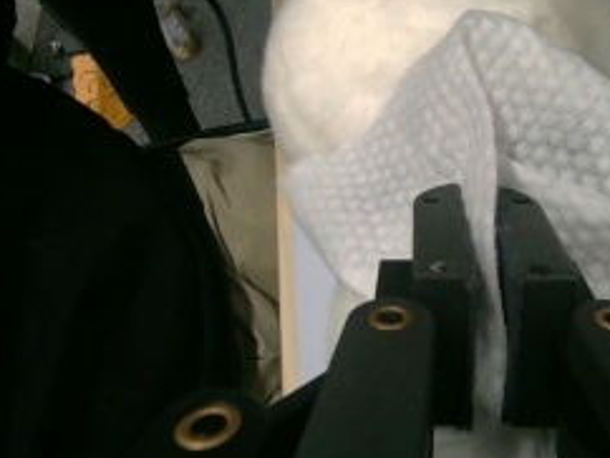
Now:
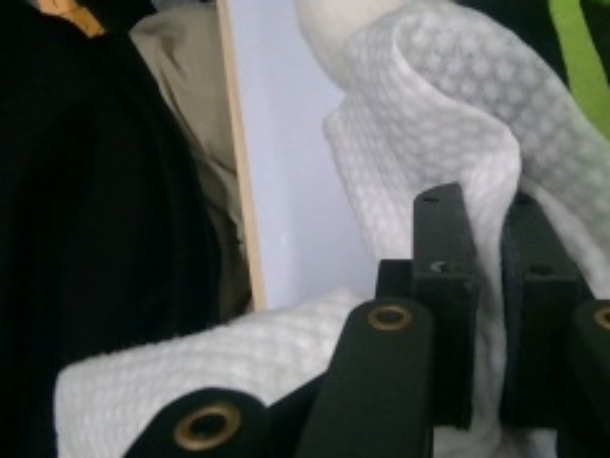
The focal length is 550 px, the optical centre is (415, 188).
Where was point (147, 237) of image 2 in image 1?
[180, 352]
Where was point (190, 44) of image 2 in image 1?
[237, 173]
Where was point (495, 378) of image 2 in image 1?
moved
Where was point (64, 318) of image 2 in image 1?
[95, 426]
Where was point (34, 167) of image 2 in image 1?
[91, 280]
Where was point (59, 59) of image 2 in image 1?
[123, 179]
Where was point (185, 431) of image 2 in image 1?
on the gripper
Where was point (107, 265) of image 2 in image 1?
[141, 377]
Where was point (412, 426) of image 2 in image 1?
on the gripper
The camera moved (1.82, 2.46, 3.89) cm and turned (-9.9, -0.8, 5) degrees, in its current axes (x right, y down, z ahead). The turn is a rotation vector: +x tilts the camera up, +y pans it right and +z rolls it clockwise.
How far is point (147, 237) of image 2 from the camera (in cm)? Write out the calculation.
Same point in image 1: (180, 352)
Lens distortion: small
Without the rotation = (180, 352) rotated by (9.9, 0.8, -5) degrees = (208, 271)
Disparity in x = 208 - 147 = 61 px
Pixels from centre = 208 - 415 = -207 px
Depth = (focal length * move right - pixels from centre * move ahead) / disparity = (550 * 1.82 - (-207) * 3.89) / 61 = (1001 - (-805.23)) / 61 = 1806.23 / 61 = 29.6 cm
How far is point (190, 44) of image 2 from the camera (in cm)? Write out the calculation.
Same point in image 1: (237, 173)
Lens distortion: small
Without the rotation = (237, 173) rotated by (9.9, 0.8, -5) degrees = (238, 93)
Disparity in y = 93 - 44 = 49 px
Pixels from centre = 93 - 188 = -95 px
Depth = (focal length * move down - pixels from centre * move ahead) / disparity = (550 * 2.46 - (-95) * 3.89) / 49 = (1353 - (-369.55)) / 49 = 1722.55 / 49 = 35.2 cm
